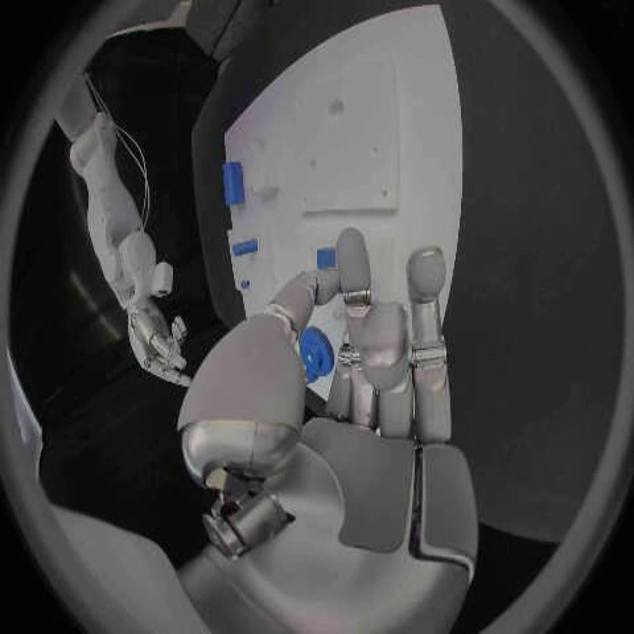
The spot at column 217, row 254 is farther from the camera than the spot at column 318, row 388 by 18.0 cm.
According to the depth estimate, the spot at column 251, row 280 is 30.5 cm from the camera.
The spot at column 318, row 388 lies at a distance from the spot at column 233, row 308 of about 33.5 cm.
